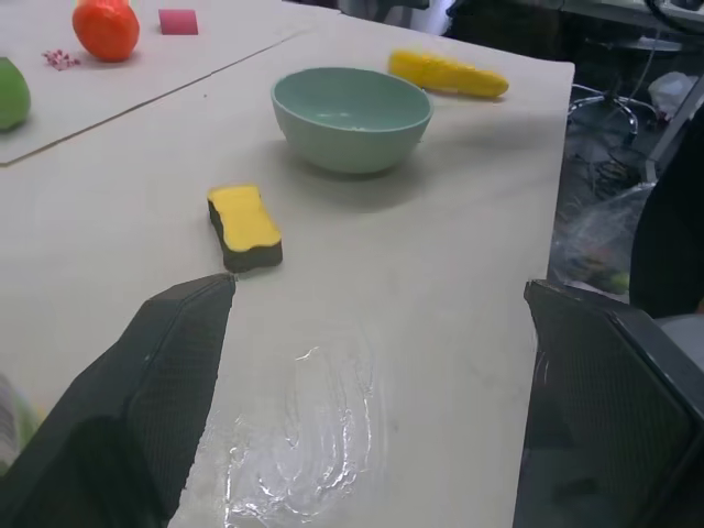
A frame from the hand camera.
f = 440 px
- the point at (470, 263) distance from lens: 29.1 cm
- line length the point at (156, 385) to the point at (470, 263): 25.3 cm
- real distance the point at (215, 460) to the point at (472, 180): 29.2 cm
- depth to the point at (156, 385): 6.4 cm
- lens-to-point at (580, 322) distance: 7.9 cm
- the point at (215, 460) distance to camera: 18.1 cm
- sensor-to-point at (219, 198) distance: 27.6 cm
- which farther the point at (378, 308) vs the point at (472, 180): the point at (472, 180)
